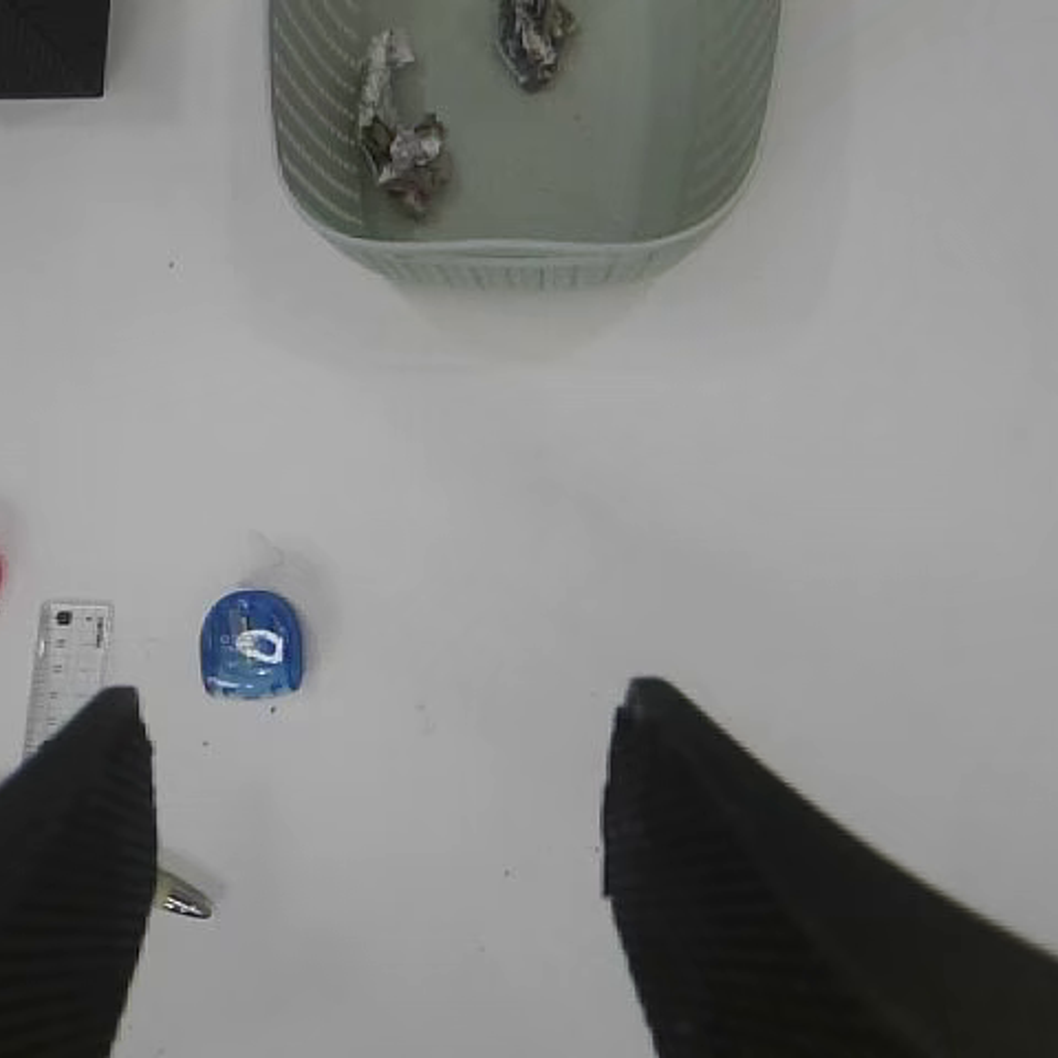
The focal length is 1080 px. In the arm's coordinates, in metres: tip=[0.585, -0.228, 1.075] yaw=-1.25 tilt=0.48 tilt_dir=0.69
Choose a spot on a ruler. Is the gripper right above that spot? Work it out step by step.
Ruler: at (73, 633)
Spot straight below the gripper: (499, 569)
Offset right in the picture ≈ -0.169 m
Offset up in the picture ≈ -0.026 m
Picture right, in the arm's axes = (cos(yaw), sin(yaw)) = (cos(-1.25), sin(-1.25)) = (0.315, -0.949)
Picture up, in the arm's axes = (-sin(yaw), cos(yaw)) = (0.949, 0.315)
Move = offset right × picture right + offset up × picture up = -0.169 × (0.315, -0.949) + (-0.026) × (0.949, 0.315) = (-0.078, 0.152) m
Target = tip + move = (0.585, -0.228) + (-0.078, 0.152) = (0.507, -0.076) m
Length of the move = √((-0.078)² + 0.152²) = 0.171 m
Lined up (within 0.02 m)? 0.171 ≥ 0.02, so no
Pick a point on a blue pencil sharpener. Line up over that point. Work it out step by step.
Blue pencil sharpener: at (250, 649)
Spot straight below the gripper: (499, 569)
Offset right in the picture ≈ -0.092 m
Offset up in the picture ≈ -0.029 m
Picture right, in the arm's axes = (cos(yaw), sin(yaw)) = (cos(-1.25), sin(-1.25)) = (0.315, -0.949)
Picture up, in the arm's axes = (-sin(yaw), cos(yaw)) = (0.949, 0.315)
Move = offset right × picture right + offset up × picture up = -0.092 × (0.315, -0.949) + (-0.029) × (0.949, 0.315) = (-0.057, 0.078) m
Target = tip + move = (0.585, -0.228) + (-0.057, 0.078) = (0.528, -0.150) m
Length of the move = √((-0.057)² + 0.078²) = 0.097 m
Lined up already (within 0.02 m)? 0.097 ≥ 0.02, so no
